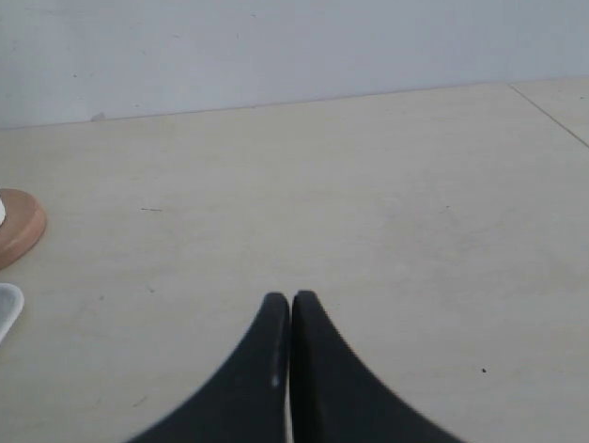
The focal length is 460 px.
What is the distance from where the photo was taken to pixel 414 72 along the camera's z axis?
0.643m

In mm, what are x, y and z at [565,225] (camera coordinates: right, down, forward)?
(235, 3, 406)

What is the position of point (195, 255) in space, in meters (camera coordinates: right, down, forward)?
(-0.087, 0.030, 0.409)

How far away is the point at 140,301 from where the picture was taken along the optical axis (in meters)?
0.370

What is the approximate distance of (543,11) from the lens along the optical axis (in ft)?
1.972

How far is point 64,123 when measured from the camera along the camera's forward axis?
2.141ft

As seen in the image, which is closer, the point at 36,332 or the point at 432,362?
the point at 432,362

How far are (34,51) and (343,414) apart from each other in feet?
2.184

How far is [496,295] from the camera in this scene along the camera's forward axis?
0.349 metres

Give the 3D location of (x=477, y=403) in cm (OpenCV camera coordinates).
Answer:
(10.9, 10.8, 28.3)

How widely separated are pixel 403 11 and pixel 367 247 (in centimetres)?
35.5

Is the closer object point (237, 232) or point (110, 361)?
point (110, 361)

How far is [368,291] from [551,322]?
126mm

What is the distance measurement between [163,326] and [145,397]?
2.22 inches

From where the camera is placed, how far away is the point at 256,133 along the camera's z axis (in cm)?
59.4

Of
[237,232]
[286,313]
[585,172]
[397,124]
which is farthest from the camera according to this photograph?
[397,124]

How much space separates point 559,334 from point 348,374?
0.968ft

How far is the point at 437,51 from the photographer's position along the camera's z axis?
625mm

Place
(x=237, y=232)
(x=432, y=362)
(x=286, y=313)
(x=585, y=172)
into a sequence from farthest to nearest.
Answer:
(x=585, y=172) > (x=237, y=232) > (x=432, y=362) > (x=286, y=313)

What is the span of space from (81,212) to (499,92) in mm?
554

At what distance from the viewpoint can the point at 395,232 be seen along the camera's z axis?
414 millimetres

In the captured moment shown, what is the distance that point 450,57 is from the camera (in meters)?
0.633

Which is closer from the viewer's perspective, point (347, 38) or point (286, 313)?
point (286, 313)
